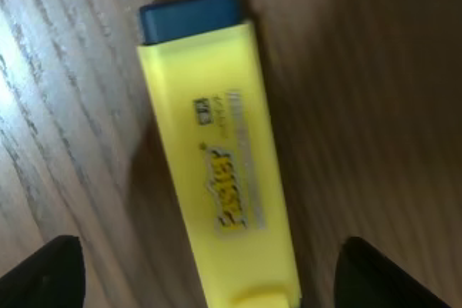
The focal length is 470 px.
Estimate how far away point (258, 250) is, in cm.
11.1
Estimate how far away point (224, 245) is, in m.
0.110
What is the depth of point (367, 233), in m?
0.131
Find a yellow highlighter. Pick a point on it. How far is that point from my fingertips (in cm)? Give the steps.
Where the fingertips would meet: pixel (202, 262), depth ≈ 9.5 cm
Yellow highlighter: pixel (197, 53), depth ≈ 9.9 cm
Forward = object depth − fingertip depth = 9.9 − 9.5 = 0.4 cm
Right of the fingertips ≈ -0.1 cm
Down from the fingertips ≈ -4.3 cm
Straight-line distance = √(forward² + right² + down²) = √(0.4² + (-0.1)² + (-4.3)²) = 4.3 cm
